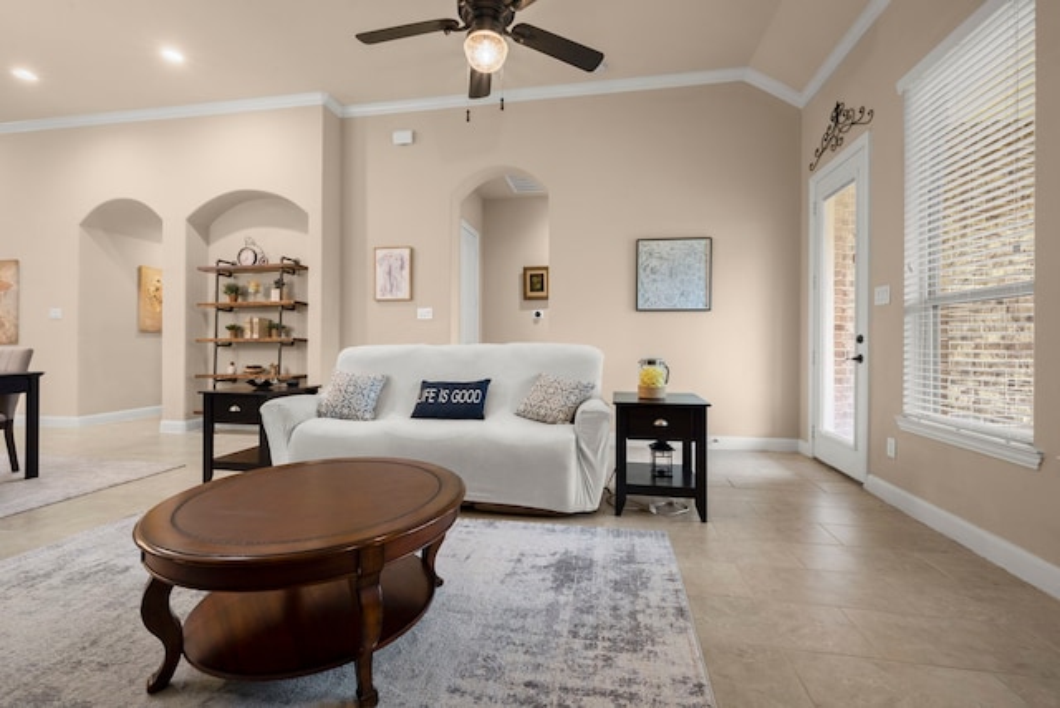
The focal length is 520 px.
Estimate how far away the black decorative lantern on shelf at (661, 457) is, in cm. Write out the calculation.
Endpoints: (661, 440), (661, 478)
Physical size ≈ 21.5 cm
Size in pixels = 478 - 440 = 38 px
Depth = focal length * physical size / size in pixels = 520 * 21.5 / 38 = 294.2 cm
